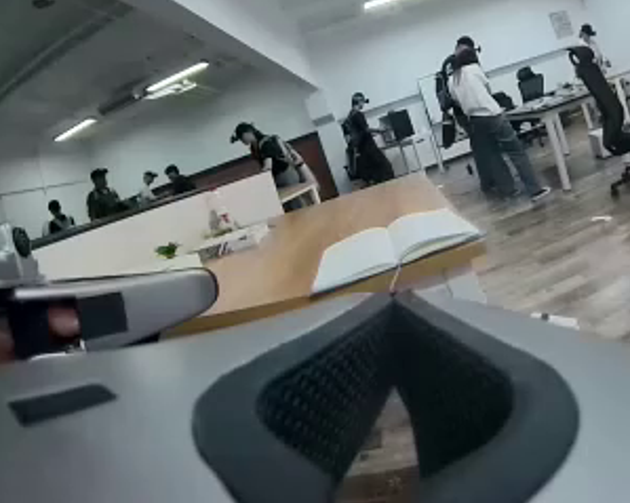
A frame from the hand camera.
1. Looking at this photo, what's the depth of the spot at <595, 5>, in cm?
Maybe 293 cm.
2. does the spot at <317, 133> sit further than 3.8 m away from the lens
Yes
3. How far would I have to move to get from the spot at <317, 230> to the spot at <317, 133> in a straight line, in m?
Somewhere around 4.75 m.
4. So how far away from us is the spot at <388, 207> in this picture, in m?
Around 0.91 m.
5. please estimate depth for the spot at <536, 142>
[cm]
It's roughly 398 cm from the lens.
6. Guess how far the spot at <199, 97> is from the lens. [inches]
Maybe 209 in.
